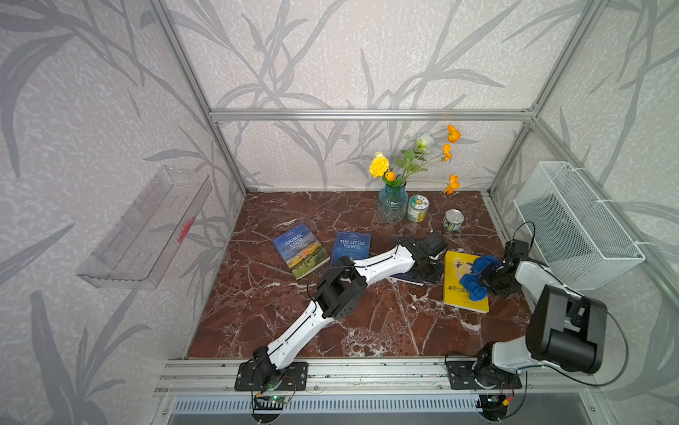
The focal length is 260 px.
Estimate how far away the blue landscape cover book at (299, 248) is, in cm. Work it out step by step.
True size ≈ 15.1 cm
Edge pixels: (282, 259), (316, 238)
Size in pixels = √((316 - 282)² + (259 - 238)²) = 40 px
Distance from the camera = focal length · true size / size in pixels = 260 · 15.1 / 40 = 98.2 cm
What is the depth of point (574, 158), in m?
0.809
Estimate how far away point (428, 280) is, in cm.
84.4
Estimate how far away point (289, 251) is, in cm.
101.0
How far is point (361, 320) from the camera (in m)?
0.860
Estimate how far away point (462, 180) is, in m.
1.244
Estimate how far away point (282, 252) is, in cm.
101.4
